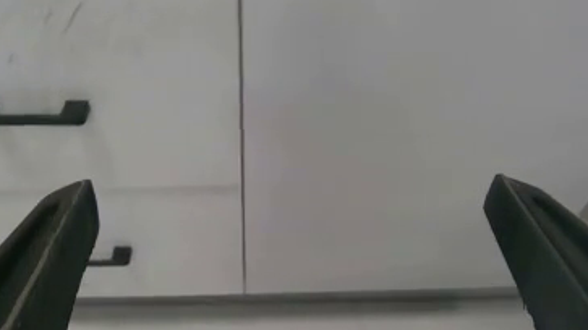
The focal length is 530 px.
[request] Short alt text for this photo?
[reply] Gripper facing pale cabinet fronts
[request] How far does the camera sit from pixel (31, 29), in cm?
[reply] 40.0
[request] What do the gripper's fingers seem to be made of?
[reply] They look like dark plastic or rubber.
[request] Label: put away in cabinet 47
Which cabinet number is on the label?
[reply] The label says cabinet 47.
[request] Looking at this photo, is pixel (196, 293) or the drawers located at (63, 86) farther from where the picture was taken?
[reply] pixel (196, 293)
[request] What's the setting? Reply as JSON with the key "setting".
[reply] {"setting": "indoors, in front of pale cabinetry"}
